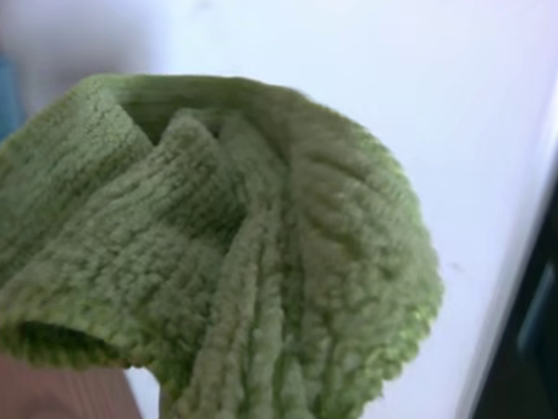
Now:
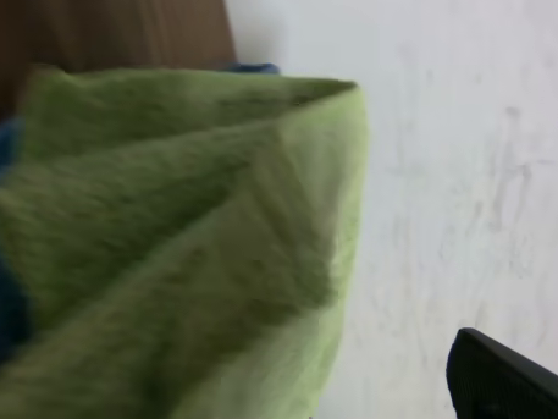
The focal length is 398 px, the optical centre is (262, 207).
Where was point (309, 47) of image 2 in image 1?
[63, 45]
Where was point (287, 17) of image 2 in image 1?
[41, 20]
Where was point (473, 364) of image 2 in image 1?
on the gripper
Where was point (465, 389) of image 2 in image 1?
on the gripper
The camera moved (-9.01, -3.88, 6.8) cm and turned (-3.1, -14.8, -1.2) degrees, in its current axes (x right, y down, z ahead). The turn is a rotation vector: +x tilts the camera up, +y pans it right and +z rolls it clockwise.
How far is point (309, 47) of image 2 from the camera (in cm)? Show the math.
Match in image 1: (63, 45)
Lens distortion: small
Without the rotation = (63, 45) rotated by (3.1, 14.8, 1.2) degrees = (179, 32)
Disparity in x = 179 - 309 = -130 px
Pixels from centre = 179 - 262 = -83 px
Depth = (focal length * move right - pixels from centre * move ahead) / disparity = (398 * (-9.01) - (-83) * 6.8) / (-130) = (-3585.98 - (-564.4)) / (-130) = -3021.58 / (-130) = 23.2 cm
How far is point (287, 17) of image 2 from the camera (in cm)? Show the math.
Match in image 1: (41, 20)
Lens distortion: small
Without the rotation = (41, 20) rotated by (3.1, 14.8, 1.2) degrees = (161, 10)
Disparity in x = 161 - 287 = -126 px
Pixels from centre = 161 - 262 = -101 px
Depth = (focal length * move right - pixels from centre * move ahead) / disparity = (398 * (-9.01) - (-101) * 6.8) / (-126) = (-3585.98 - (-686.8)) / (-126) = -2899.18 / (-126) = 23.0 cm
